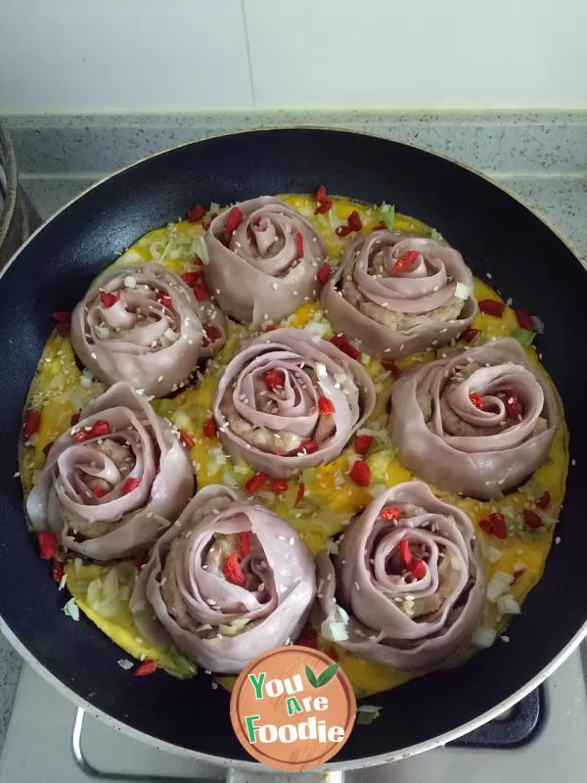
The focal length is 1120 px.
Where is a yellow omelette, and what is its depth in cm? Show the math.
Position in the image: (321, 481)
Edges: (27, 406), (560, 504)
Size in the image = √((560 - 27)² + (504 - 406)²) = 542 px
Real size ≈ 21.3 cm
Depth = focal length · real size / size in the image = 1120 · 21.3 / 542 = 44.0 cm
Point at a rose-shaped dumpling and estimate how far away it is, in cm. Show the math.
Position in the image: (225, 582)
Edges: (145, 637), (293, 531)
Size in the image = √((293 - 145)² + (637 - 531)²) = 182 px
Real size ≈ 6.6 cm
Depth = focal length · real size / size in the image = 1120 · 6.6 / 182 = 40.6 cm
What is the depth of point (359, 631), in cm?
40.5
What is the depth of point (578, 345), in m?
0.449
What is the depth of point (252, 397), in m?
0.435
